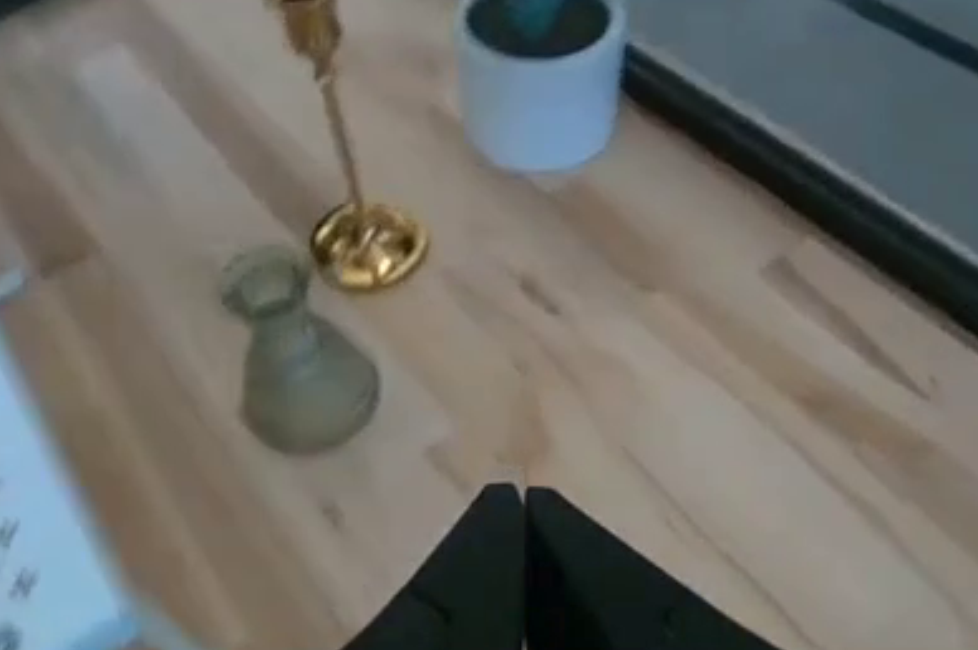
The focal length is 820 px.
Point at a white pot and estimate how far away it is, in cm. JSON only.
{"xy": [535, 99], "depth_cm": 44.6}
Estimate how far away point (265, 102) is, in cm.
55.3
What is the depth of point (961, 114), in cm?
165.0
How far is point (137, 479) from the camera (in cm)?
40.0
